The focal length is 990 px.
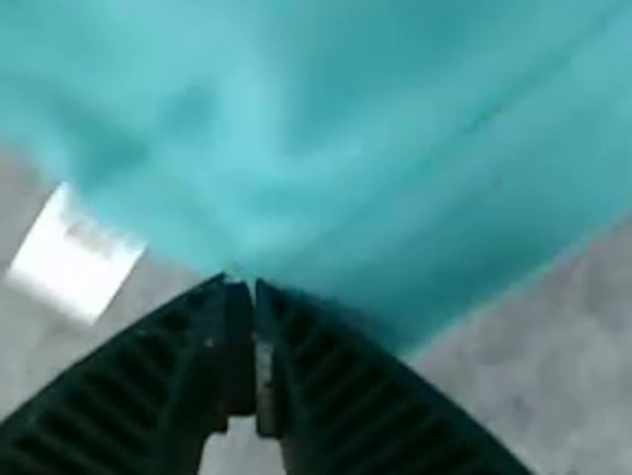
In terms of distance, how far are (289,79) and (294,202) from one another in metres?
0.020

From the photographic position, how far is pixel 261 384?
12.5cm

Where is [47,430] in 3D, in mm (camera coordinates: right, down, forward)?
(-28, 20, 103)

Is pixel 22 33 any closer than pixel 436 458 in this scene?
No

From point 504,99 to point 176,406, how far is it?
56 millimetres

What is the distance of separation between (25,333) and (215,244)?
65mm

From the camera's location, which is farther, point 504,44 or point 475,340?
point 475,340

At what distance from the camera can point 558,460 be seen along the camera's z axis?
192 mm

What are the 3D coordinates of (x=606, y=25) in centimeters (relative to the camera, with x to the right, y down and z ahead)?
(3.5, -2.5, 11.8)

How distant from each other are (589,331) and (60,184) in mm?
92

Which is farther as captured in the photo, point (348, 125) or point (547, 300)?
point (547, 300)

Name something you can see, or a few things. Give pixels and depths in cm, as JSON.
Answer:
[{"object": "small white label", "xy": [77, 255], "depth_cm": 18.1}]

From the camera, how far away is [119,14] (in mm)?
133

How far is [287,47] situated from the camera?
129 millimetres

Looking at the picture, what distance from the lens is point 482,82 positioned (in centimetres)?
12.6

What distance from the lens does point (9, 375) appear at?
21.3 centimetres

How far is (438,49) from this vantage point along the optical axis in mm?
125

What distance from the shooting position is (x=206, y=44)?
0.132 metres
